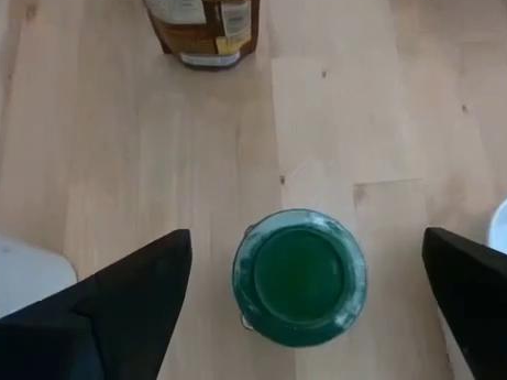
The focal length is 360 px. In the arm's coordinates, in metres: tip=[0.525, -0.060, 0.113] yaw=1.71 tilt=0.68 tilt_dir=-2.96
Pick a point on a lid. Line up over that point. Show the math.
Lid: at (299, 275)
Spot straight below the gripper: (307, 247)
Error right in the image ≈ -0.002 m
Error up in the image ≈ -0.009 m
Image right, in the arm's axes = (cos(yaw), sin(yaw)) = (cos(1.71), sin(1.71)) = (-0.139, 0.990)
Image up, in the arm's axes = (-sin(yaw), cos(yaw)) = (-0.990, -0.139)
Move = error right × image right + error up × image up = -0.002 × (-0.139, 0.990) + (-0.009) × (-0.990, -0.139) = (0.009, -0.001) m
Goal = tip + move = (0.525, -0.060) + (0.009, -0.001) = (0.534, -0.061) m
Length of the move = √(0.009² + (-0.001)²) = 0.009 m
Lined up before moving (within 0.02 m)? 0.009 < 0.02, so yes
